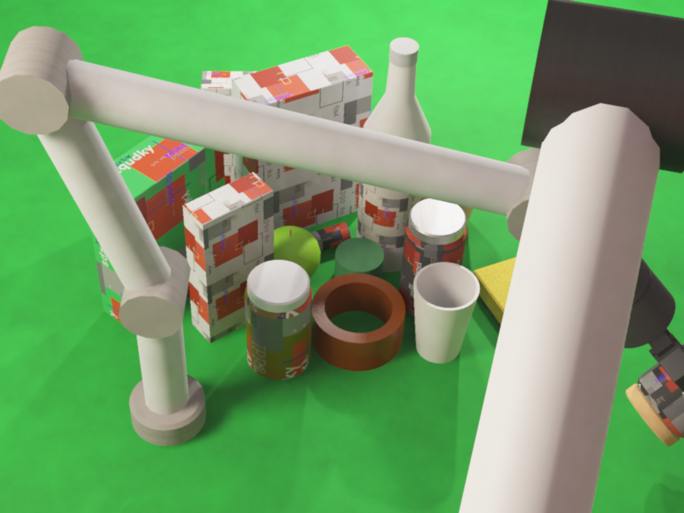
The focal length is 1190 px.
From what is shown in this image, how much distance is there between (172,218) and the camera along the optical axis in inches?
50.54

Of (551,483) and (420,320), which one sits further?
(420,320)

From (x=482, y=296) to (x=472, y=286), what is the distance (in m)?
0.100

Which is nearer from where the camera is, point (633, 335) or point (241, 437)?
point (633, 335)

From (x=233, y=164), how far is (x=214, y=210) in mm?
259

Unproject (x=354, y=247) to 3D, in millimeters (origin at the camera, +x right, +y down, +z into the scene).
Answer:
(15, -10, 1387)

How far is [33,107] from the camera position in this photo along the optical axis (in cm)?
93.2

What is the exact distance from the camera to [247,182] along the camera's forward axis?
1257mm

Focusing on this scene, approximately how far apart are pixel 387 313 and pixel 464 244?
0.122 metres

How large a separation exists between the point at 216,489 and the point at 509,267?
0.439 metres

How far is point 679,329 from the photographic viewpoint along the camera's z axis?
4.531 ft

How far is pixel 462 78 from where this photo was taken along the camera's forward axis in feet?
5.602

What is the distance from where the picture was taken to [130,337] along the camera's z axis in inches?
52.88

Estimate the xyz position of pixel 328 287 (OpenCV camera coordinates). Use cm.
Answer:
(-1.6, 3.5, 134.2)

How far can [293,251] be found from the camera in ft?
4.473

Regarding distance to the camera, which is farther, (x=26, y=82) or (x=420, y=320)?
(x=420, y=320)

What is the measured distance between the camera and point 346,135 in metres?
0.999

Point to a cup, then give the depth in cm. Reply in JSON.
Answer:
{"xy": [439, 323], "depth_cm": 127.3}
